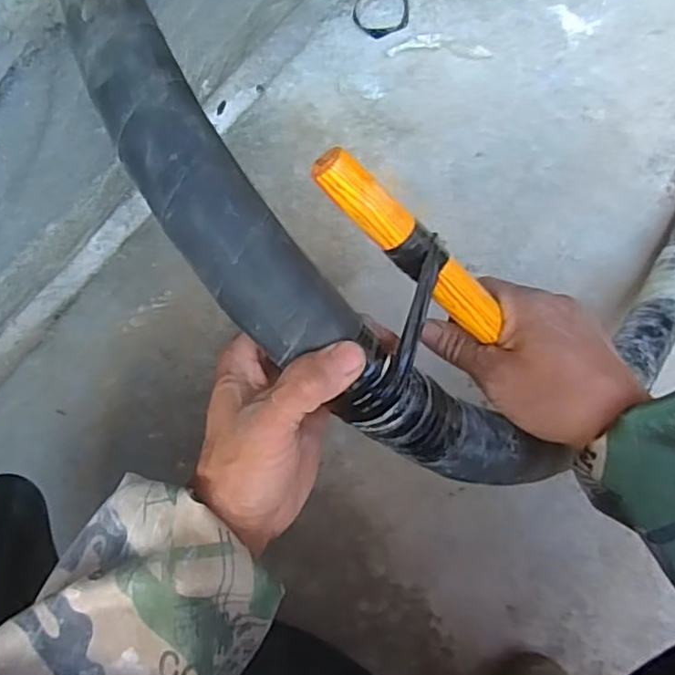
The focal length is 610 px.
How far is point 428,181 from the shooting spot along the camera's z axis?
80.1 centimetres

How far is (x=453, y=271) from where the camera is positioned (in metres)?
0.346

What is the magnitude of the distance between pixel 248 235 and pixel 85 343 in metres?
0.486

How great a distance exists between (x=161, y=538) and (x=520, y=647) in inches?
20.82

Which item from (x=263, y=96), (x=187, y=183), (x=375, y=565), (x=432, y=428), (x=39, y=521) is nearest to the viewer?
(x=187, y=183)

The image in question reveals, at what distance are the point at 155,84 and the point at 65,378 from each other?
0.492 metres

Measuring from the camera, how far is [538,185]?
2.663 feet

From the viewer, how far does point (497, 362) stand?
0.362m

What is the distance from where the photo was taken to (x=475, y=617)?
27.65 inches

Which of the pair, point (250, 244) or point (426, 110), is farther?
point (426, 110)

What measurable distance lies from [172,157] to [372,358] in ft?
0.456

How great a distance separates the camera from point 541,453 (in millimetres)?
424

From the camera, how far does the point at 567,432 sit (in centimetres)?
34.3

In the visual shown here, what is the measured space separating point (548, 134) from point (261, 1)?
41.9 cm

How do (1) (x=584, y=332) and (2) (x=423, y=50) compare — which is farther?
(2) (x=423, y=50)

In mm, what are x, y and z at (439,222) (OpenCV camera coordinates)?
(130, -155, 804)

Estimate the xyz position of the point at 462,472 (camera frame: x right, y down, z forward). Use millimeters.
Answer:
(69, 74, 374)

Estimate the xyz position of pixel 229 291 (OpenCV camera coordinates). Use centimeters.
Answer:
(-5.3, -2.3, 28.9)

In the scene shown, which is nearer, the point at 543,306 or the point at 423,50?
the point at 543,306

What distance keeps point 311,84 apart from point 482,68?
24.0 cm

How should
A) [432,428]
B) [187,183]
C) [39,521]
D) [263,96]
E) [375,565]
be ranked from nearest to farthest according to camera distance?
[187,183], [432,428], [39,521], [375,565], [263,96]

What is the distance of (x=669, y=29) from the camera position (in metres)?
0.890

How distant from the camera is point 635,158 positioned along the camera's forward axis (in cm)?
84.8
